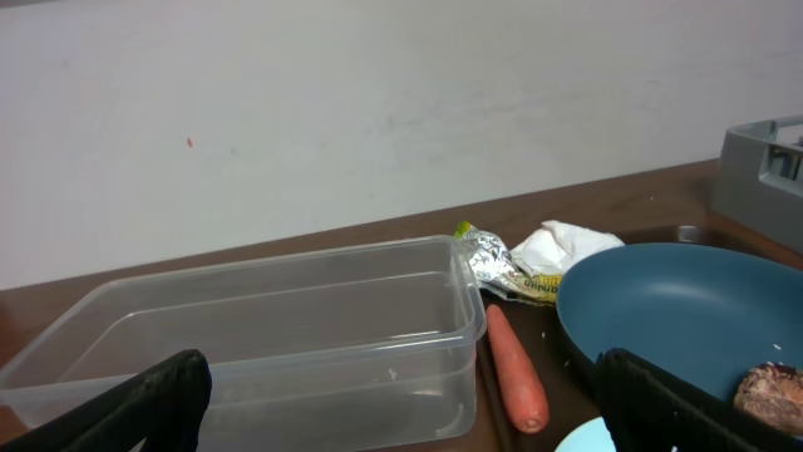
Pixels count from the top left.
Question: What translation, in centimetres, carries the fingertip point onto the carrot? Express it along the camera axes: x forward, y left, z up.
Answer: [18.6, -8.1, -7.5]

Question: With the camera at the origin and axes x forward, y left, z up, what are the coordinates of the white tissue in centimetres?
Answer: [43.4, -16.8, -1.9]

